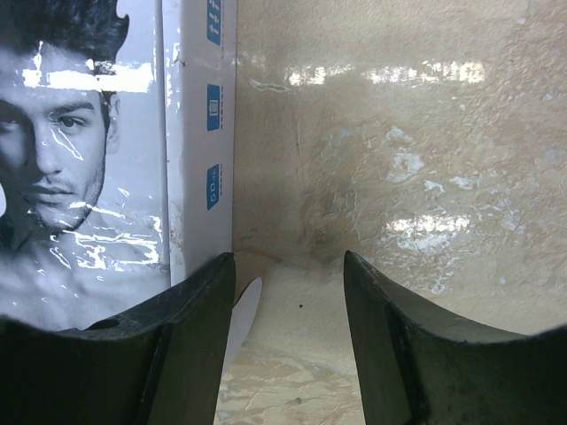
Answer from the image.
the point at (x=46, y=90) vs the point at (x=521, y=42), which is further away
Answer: That would be the point at (x=521, y=42).
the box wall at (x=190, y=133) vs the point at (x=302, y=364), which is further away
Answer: That would be the point at (x=302, y=364).
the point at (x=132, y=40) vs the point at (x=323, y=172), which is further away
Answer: That would be the point at (x=323, y=172).
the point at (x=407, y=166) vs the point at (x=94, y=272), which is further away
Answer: That would be the point at (x=407, y=166).
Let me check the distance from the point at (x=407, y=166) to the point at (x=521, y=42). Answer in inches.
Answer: That's roughly 2.5 inches.
